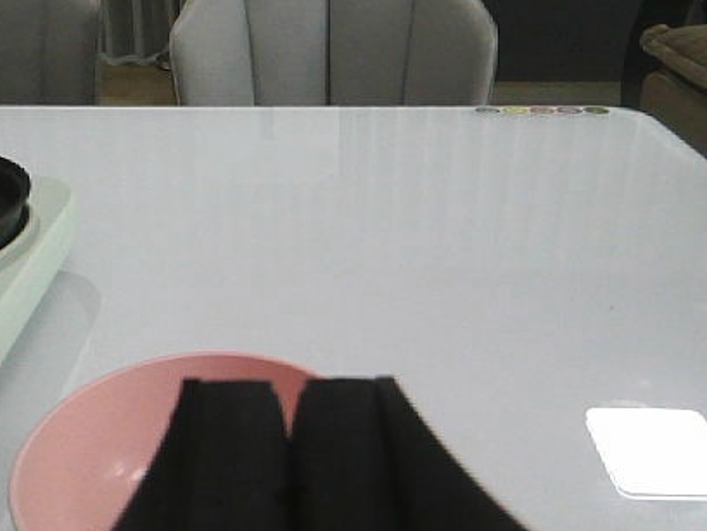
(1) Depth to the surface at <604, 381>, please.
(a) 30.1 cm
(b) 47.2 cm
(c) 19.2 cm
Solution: b
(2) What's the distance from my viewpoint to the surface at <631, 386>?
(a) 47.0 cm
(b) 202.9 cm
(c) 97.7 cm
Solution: a
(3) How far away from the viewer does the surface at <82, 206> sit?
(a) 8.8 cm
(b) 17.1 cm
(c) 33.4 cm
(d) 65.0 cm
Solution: d
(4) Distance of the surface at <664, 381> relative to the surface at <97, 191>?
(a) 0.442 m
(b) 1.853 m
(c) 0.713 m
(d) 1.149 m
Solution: a
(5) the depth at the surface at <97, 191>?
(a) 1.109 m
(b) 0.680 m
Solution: b
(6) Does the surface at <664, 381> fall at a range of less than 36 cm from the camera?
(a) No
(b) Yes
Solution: a
